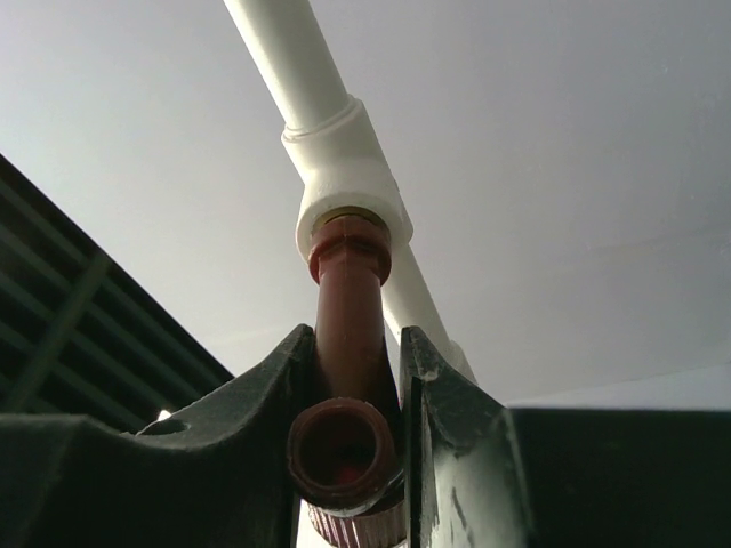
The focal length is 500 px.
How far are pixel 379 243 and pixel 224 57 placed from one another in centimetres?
50.9

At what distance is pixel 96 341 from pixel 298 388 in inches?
90.35

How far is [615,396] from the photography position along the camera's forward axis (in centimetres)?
97.1

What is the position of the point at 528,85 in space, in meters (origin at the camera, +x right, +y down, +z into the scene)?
(0.190, -0.220, 0.569)

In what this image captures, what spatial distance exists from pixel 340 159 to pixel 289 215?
572 millimetres

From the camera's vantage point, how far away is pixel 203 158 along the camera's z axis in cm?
67.0

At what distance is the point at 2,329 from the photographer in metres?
1.711

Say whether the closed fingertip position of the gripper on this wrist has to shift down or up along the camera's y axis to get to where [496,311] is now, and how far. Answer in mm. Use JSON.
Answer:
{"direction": "down", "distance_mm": 45}

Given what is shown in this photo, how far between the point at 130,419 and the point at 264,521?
234.6cm

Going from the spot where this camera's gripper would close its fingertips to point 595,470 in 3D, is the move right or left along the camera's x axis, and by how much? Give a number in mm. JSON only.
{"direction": "right", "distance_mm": 17}

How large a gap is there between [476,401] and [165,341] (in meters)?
2.507

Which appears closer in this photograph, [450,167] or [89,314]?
[450,167]

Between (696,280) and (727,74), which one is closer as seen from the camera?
(727,74)

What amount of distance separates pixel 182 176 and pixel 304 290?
0.269m

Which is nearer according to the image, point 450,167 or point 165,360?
point 450,167

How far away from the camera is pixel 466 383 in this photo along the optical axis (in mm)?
96

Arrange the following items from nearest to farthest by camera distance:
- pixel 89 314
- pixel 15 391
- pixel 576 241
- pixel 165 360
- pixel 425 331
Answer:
pixel 425 331 → pixel 576 241 → pixel 15 391 → pixel 89 314 → pixel 165 360

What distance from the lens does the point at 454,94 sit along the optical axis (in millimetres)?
585

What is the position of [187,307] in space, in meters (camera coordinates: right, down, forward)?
(-0.320, 0.061, 0.907)

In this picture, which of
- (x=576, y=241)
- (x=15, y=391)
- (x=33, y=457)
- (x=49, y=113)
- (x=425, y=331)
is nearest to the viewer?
(x=33, y=457)

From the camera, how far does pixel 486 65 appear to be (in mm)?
559

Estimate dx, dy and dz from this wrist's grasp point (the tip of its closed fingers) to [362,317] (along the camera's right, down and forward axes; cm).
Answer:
(0.1, -0.8, -2.0)

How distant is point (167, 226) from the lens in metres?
0.765

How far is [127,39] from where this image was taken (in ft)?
1.853

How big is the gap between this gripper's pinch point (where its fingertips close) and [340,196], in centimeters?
4.4

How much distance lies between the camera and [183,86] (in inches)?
23.56

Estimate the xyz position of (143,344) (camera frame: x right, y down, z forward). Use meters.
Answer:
(-1.010, 0.321, 2.285)
